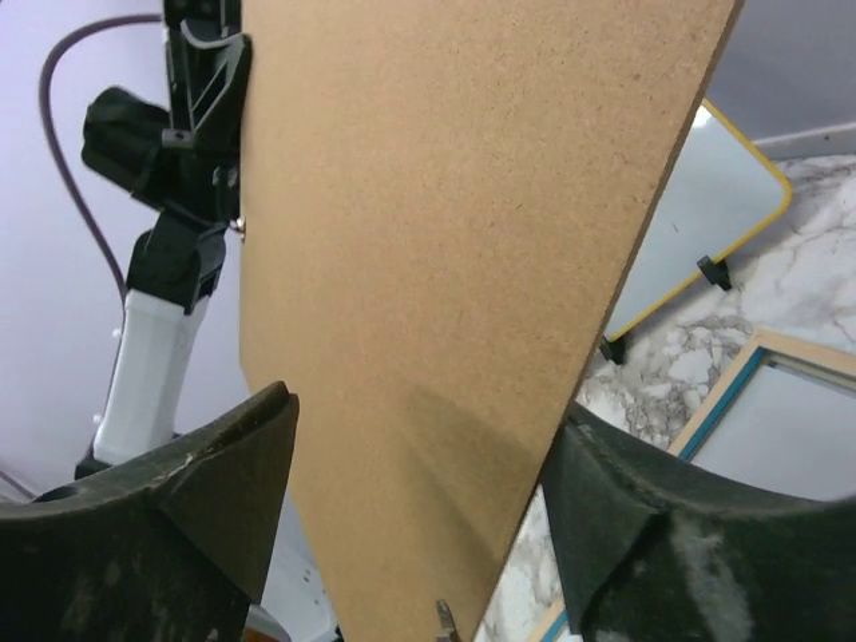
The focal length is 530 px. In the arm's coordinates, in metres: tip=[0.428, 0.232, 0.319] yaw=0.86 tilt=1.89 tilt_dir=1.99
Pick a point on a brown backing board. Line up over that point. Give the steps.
Brown backing board: pixel (459, 161)
Where the gripper would land: (425, 402)
Gap right in the picture ~ 0.058 m
Gap up in the picture ~ 0.001 m
Picture right, in the arm's axes = (cos(yaw), sin(yaw)) = (cos(0.86), sin(0.86)) = (0.652, 0.758)
Picture up, in the arm's axes = (-sin(yaw), cos(yaw)) = (-0.758, 0.652)
Move = gap right * picture right + gap up * picture up = 0.058 * (0.652, 0.758) + 0.001 * (-0.758, 0.652) = (0.037, 0.045) m
Target = tip + move = (0.428, 0.232) + (0.037, 0.045) = (0.465, 0.277) m
Length of the move = sqrt(0.037**2 + 0.045**2) = 0.058 m
Lined up before moving (within 0.02 m)? 0.058 >= 0.02, so no
